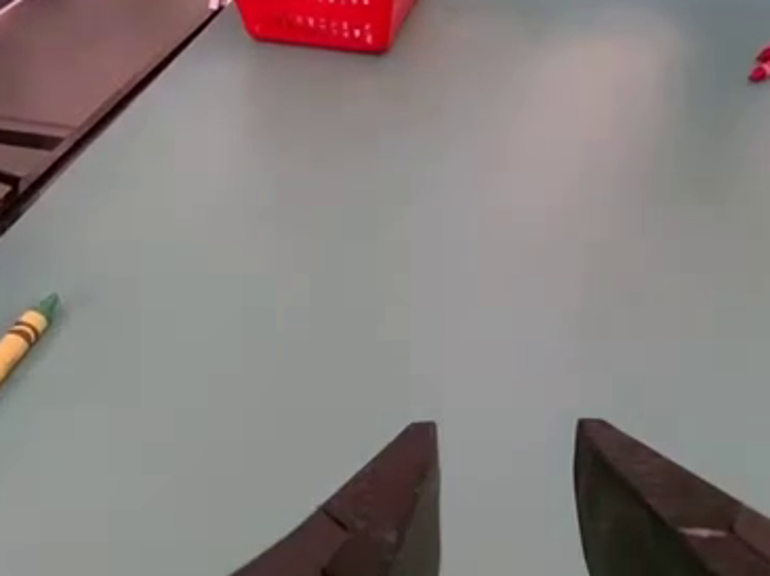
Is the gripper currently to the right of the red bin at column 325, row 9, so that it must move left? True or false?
True
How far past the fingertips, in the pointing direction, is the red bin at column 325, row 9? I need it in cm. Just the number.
35
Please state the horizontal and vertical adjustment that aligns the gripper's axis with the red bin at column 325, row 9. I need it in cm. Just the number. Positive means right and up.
[-8, 10]
